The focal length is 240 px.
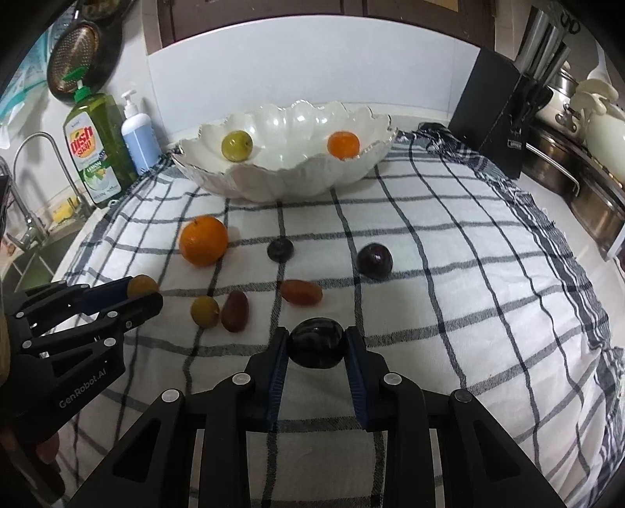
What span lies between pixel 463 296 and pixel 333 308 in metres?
0.107

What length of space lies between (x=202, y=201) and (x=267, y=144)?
0.513 feet

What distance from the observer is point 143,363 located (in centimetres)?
14.1

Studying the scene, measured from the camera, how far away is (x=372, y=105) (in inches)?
15.10

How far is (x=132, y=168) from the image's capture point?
326 mm

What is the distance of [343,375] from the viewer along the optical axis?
13.8cm

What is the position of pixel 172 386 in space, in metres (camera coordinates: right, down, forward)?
(-0.100, 0.082, 0.132)

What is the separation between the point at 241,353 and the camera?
15.0cm

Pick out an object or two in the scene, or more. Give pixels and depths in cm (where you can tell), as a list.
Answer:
- dark plum (315,348): 10.5 cm
- sink (38,268)

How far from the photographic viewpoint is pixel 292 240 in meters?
0.219

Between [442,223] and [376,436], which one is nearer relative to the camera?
[376,436]

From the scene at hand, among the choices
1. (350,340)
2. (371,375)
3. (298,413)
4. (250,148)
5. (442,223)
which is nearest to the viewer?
(371,375)

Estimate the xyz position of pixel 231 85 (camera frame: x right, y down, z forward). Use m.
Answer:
(-0.152, -0.329, 0.321)

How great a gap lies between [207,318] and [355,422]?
0.119 metres

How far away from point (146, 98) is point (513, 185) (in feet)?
2.208

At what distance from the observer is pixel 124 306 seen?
11.4 cm

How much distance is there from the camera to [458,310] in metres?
0.161

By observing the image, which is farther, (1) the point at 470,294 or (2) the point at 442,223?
(2) the point at 442,223
